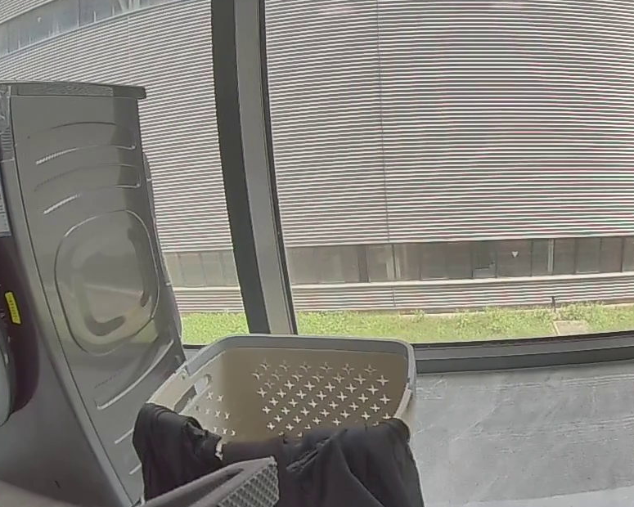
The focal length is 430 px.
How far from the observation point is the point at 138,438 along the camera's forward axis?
574 millimetres

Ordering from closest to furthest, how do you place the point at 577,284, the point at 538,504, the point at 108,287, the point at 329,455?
the point at 329,455
the point at 538,504
the point at 108,287
the point at 577,284

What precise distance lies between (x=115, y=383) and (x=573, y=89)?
1252 millimetres

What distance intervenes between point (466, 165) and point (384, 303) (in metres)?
0.46

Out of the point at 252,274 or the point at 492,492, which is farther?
the point at 252,274

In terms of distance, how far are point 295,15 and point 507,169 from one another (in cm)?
69.2

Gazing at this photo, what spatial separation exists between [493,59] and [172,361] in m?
1.08

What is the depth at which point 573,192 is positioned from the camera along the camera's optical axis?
38.72 inches

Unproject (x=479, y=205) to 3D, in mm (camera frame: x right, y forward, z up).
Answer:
(425, 1066, 129)

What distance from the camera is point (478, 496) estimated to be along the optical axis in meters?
0.71

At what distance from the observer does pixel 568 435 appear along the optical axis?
2.586 ft

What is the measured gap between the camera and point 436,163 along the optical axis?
1066mm

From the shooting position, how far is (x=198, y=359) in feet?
2.40

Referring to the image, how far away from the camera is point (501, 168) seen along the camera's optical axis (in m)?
1.02

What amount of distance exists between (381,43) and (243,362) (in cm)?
81.3

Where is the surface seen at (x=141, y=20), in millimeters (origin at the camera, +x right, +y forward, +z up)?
(-544, 1170, 654)

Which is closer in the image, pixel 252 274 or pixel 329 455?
pixel 329 455

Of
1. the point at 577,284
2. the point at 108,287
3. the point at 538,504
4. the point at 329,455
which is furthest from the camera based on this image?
the point at 577,284

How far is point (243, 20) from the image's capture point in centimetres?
99.2

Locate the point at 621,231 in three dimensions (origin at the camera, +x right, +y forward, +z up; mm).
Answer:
(833, 972, 62)

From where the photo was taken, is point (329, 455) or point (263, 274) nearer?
point (329, 455)

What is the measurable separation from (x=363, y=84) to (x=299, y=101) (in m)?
0.17

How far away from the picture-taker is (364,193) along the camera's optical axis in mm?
1142
